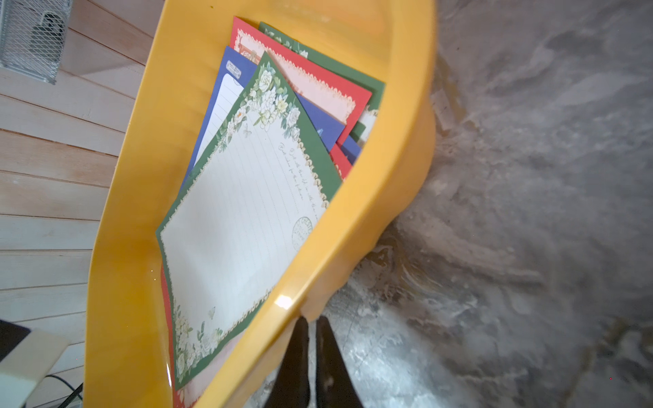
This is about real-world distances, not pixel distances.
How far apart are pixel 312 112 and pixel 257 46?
97mm

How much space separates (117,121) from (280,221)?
51.1 cm

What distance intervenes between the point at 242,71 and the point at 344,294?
0.646 ft

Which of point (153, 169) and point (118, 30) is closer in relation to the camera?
point (153, 169)

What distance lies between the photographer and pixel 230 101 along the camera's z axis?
22.0 cm

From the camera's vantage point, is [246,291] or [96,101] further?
[96,101]

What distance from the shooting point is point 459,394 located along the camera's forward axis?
3.51 inches

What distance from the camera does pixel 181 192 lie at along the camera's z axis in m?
0.270

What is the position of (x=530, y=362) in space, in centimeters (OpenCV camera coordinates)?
(7.4, 5.2, 7.8)

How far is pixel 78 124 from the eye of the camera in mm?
426

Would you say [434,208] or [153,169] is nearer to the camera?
[434,208]

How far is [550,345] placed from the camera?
2.97 inches

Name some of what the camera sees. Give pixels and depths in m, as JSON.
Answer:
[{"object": "papers", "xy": [240, 219], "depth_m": 0.184}]

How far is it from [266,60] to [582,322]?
21.9cm

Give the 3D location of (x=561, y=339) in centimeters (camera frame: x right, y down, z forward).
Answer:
(8.1, 4.2, 7.4)

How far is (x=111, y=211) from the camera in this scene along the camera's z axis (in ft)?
0.848

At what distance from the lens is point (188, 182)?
0.852ft

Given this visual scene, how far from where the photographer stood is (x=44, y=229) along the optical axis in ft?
1.431
